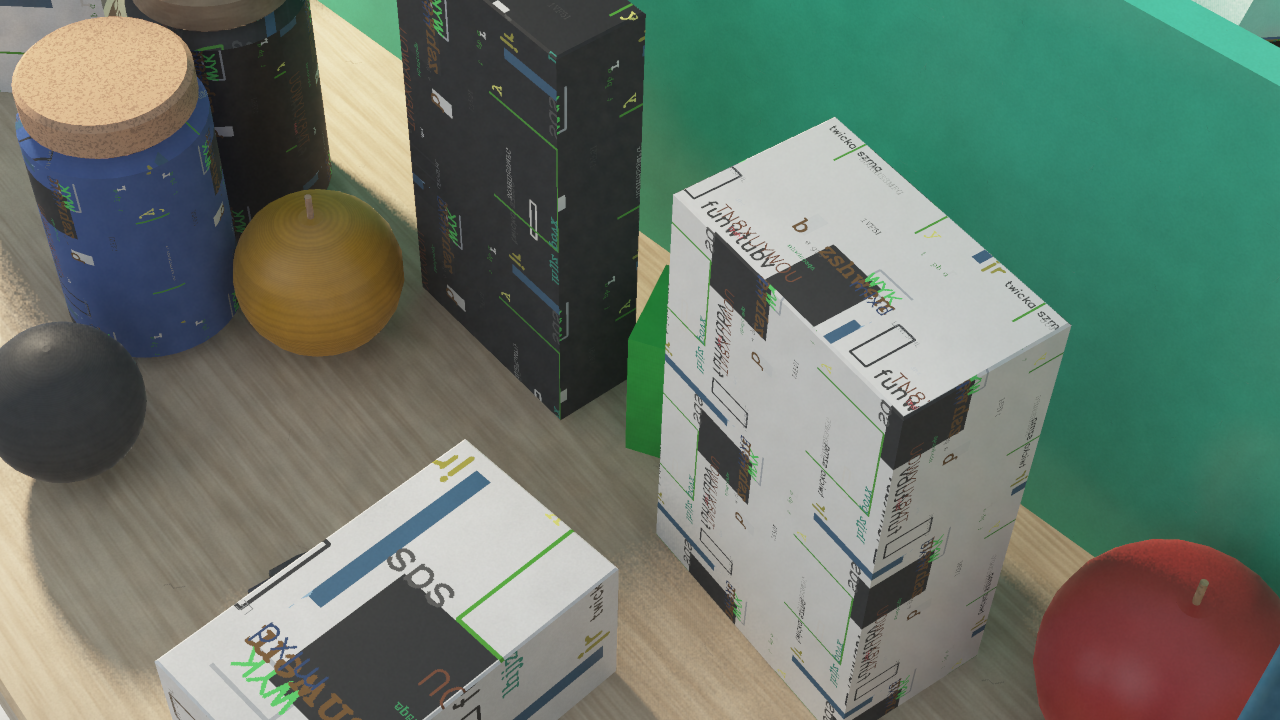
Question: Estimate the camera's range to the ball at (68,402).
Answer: 646 mm.

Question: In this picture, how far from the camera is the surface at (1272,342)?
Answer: 558 mm.

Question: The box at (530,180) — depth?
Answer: 632 mm.

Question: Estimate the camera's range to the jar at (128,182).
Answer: 652 mm.

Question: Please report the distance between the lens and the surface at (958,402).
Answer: 510 mm.

